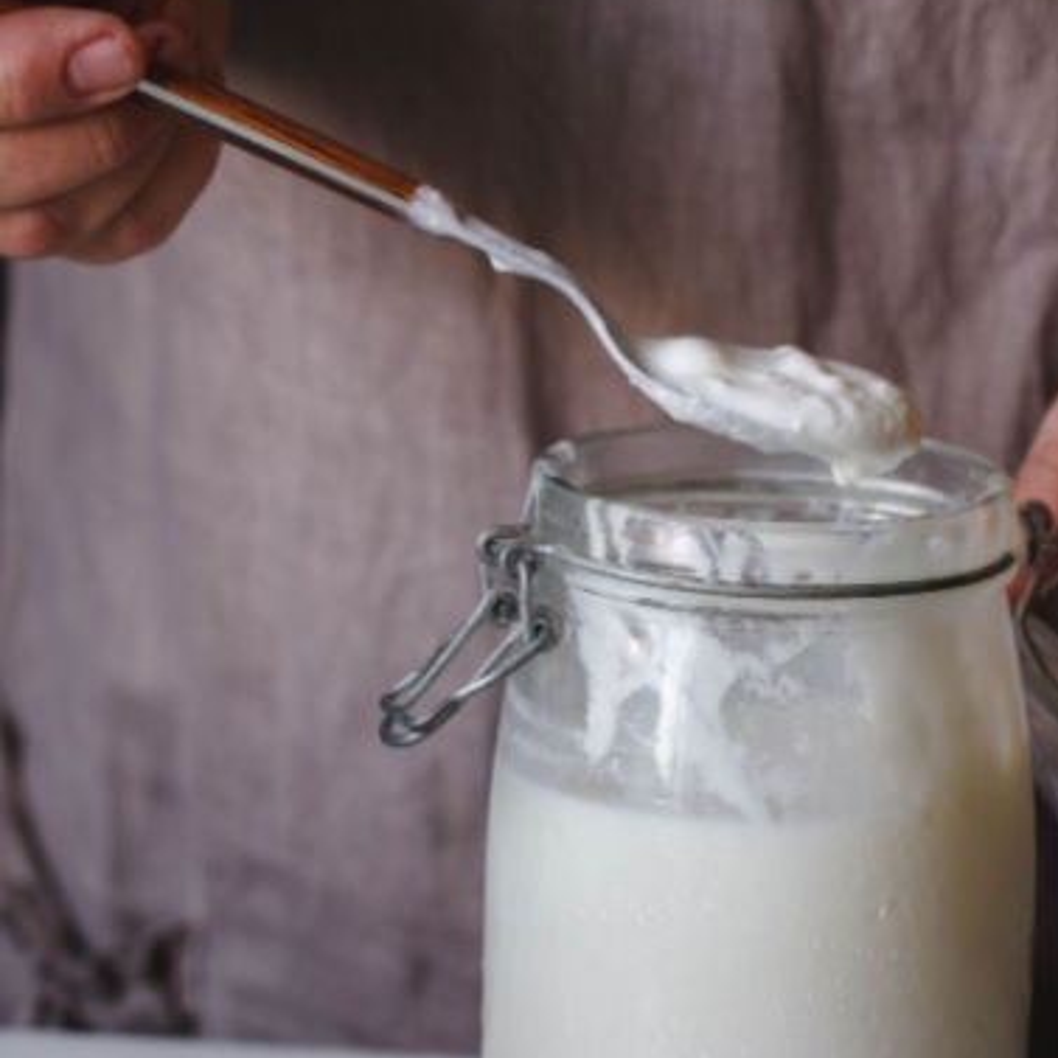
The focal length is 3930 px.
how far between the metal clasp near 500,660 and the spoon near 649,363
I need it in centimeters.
around 6.7 cm
